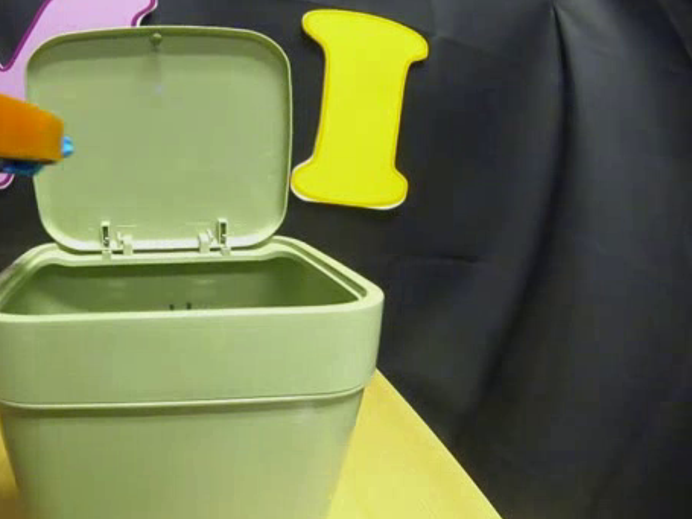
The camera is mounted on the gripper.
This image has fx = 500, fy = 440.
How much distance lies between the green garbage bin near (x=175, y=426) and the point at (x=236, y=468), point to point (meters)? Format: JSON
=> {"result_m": 0.039}
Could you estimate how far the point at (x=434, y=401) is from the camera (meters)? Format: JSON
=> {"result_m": 0.787}
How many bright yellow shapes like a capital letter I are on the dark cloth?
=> One
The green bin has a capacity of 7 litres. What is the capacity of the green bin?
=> The green bin has a capacity of 7 litres.
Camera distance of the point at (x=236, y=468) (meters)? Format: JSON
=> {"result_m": 0.197}
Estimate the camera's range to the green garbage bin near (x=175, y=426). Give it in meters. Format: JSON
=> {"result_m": 0.180}
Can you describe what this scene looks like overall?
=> A pale green bin stands with its lid open on a light wooden surface. Behind it hangs a dark cloth decorated with a yellow shape like a capital I and part of a purple shape. A blurry orange and blue object pokes in from the left edge.
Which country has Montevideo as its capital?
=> Uruguay
